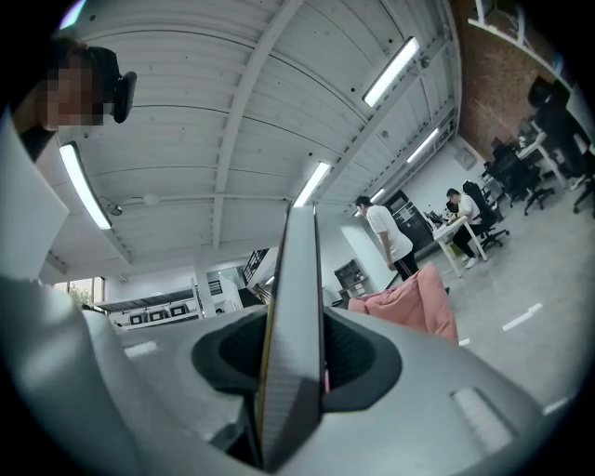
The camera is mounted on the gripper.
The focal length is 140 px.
The range from the camera to the spot at (330, 296) is 4.61m.
The spot at (268, 227) sits 3.63m from the camera.
Between the spot at (205, 215) and the spot at (416, 204), the one that comes first in depth is the spot at (205, 215).
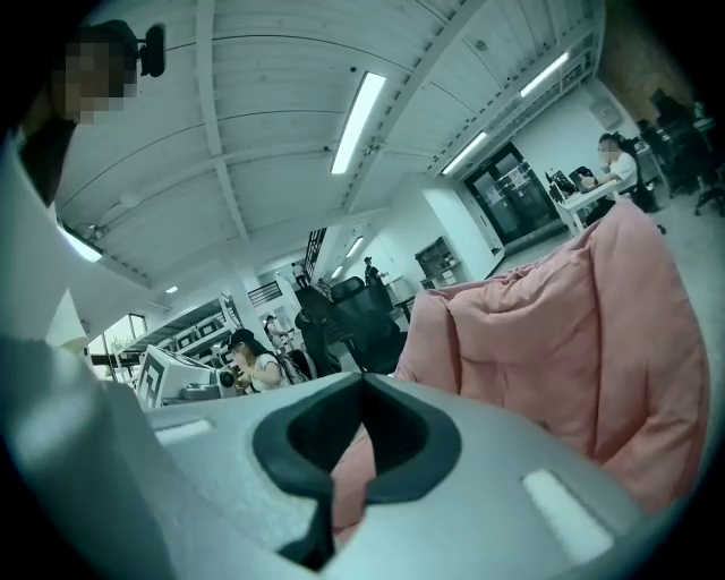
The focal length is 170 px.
The range from the camera to the spot at (517, 252) is 3.70m.
The spot at (495, 242) sits 4.17m from the camera.
Between the spot at (372, 167) and the spot at (369, 225), the one that comes first in depth is the spot at (372, 167).
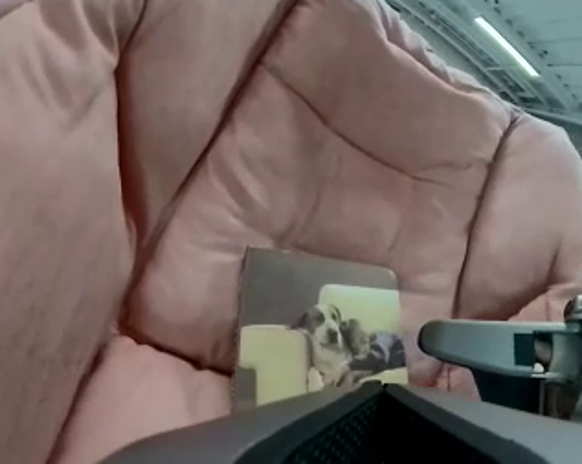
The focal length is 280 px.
The range from the camera to the spot at (577, 369) is 0.09m.
The spot at (500, 398) sits 0.13m from the camera.
Between the spot at (478, 50) and the spot at (384, 103), the one that comes first in depth is the spot at (384, 103).
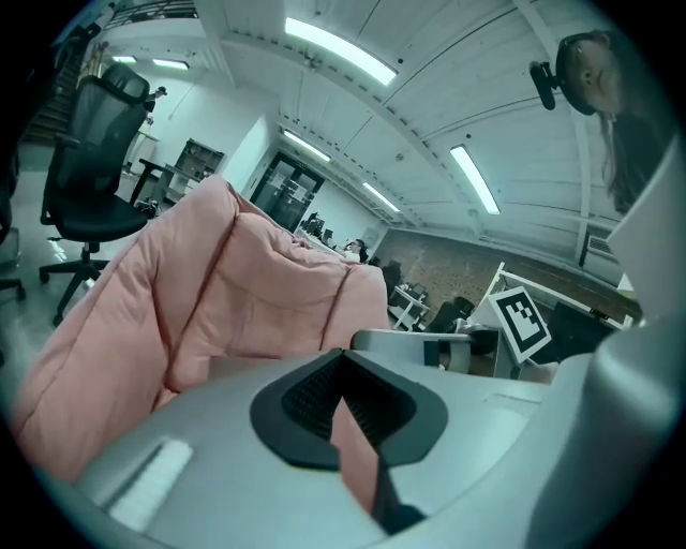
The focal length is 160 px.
The range from the camera to the spot at (393, 208) is 4.43m.
The spot at (286, 263) sits 0.40m from the camera.
Between the spot at (242, 201) and the spot at (288, 199), the one that comes first in depth is the spot at (242, 201).
